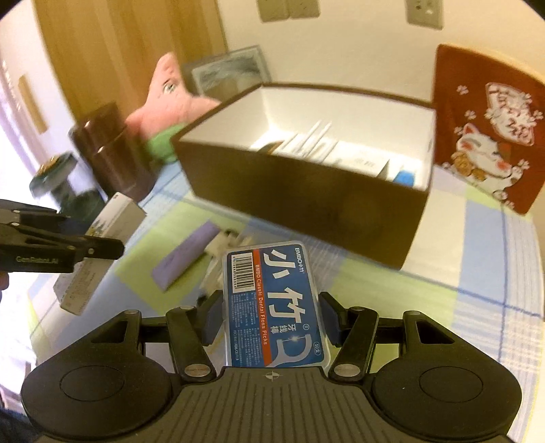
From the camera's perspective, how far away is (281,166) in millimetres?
253

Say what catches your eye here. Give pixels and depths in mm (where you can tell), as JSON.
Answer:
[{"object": "red cat-print cushion", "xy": [487, 143]}, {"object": "ointment box", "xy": [91, 279], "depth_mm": 190}, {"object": "storage box", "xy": [306, 201], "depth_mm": 274}, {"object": "purple tube", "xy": [186, 259], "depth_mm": 314}, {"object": "blue dental floss pick case", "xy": [272, 300], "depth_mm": 124}]

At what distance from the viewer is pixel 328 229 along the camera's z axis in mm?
290

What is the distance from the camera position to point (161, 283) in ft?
1.00

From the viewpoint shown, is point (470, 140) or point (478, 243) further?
point (470, 140)

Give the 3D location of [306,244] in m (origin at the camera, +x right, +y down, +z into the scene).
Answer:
(0.044, 0.012, 0.320)

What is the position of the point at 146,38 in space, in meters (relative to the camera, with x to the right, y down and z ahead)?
(-0.287, -0.452, 0.400)

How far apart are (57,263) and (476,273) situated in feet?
1.38

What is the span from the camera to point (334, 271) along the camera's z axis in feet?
0.95

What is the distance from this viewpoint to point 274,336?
0.371ft

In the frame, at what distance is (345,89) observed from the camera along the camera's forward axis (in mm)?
371

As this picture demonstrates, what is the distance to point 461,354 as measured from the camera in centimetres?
5.4

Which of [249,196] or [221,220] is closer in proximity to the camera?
[249,196]

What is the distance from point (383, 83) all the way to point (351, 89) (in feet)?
0.75

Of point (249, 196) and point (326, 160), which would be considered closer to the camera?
point (249, 196)

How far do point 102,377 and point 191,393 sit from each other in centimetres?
2.4

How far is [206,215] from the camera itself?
0.39 m

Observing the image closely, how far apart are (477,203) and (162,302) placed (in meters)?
0.49
